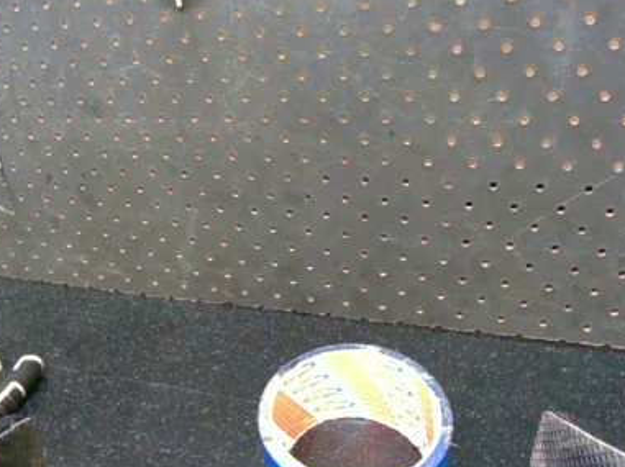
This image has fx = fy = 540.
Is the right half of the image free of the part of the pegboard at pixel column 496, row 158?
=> no
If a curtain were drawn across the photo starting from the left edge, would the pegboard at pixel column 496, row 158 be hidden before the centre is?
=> no
